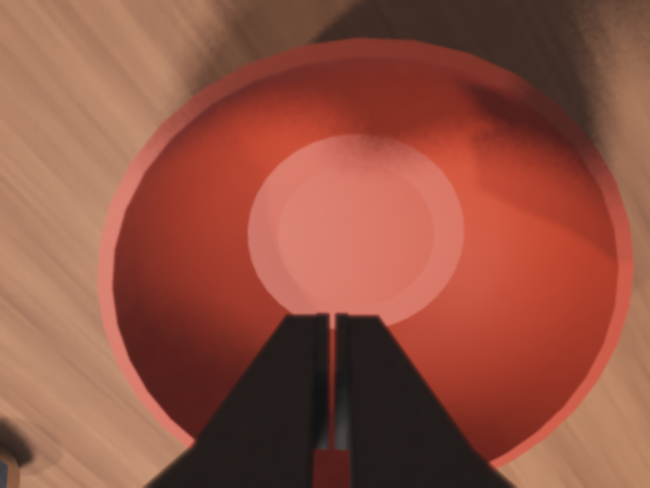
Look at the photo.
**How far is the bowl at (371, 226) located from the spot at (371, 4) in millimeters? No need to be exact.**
Straight line: 56 mm.

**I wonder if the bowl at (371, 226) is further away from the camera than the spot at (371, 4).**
yes

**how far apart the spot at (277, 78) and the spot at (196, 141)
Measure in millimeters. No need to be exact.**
It's about 23 mm.

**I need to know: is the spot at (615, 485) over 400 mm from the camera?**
no

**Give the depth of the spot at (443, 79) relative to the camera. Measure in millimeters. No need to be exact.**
It's roughly 112 mm from the lens.

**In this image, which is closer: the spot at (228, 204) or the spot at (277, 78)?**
The spot at (277, 78), I think.

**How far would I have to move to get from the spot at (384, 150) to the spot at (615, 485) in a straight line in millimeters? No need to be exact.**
Roughly 152 mm in a straight line.

